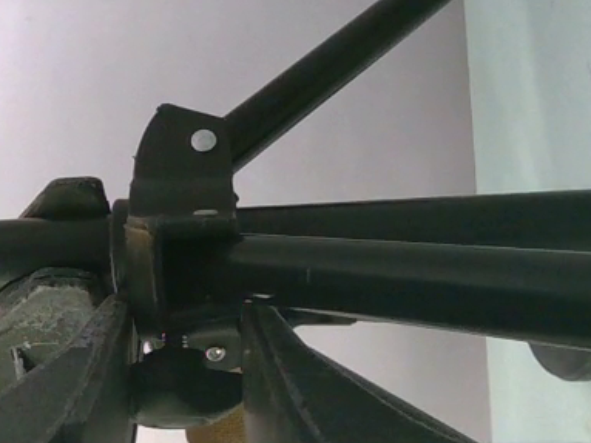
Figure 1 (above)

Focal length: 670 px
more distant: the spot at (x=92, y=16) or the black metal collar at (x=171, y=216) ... the spot at (x=92, y=16)
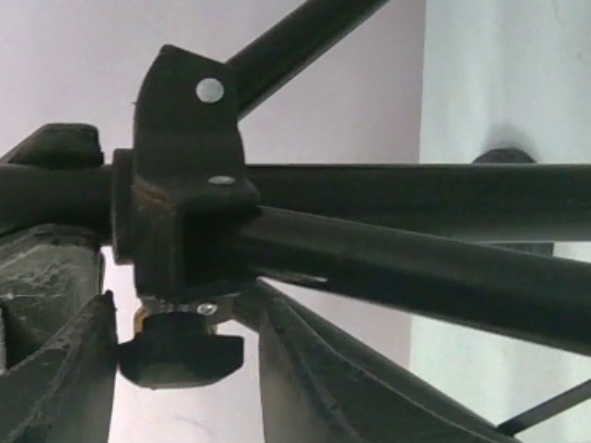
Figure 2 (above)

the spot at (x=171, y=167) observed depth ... 136 mm
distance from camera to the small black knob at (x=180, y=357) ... 136 mm
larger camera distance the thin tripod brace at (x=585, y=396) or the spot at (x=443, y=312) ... the thin tripod brace at (x=585, y=396)
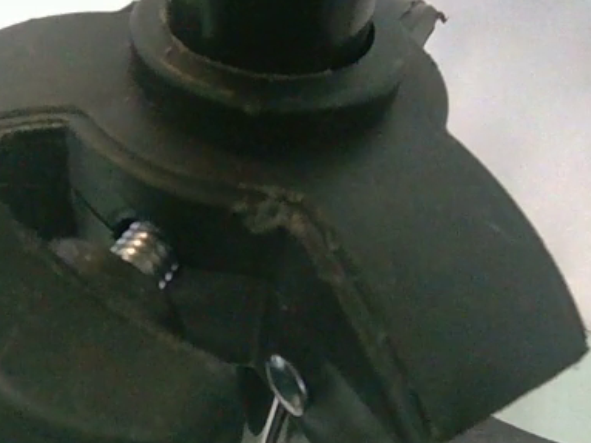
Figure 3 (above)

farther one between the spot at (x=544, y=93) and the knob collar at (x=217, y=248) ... the spot at (x=544, y=93)
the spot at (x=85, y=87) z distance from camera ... 60 mm
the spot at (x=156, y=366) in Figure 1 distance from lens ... 137 mm
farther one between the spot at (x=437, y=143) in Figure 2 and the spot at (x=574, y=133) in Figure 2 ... the spot at (x=437, y=143) in Figure 2
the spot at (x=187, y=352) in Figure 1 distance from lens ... 139 mm
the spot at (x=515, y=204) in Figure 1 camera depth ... 151 mm
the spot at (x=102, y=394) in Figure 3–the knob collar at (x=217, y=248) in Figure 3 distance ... 16 mm
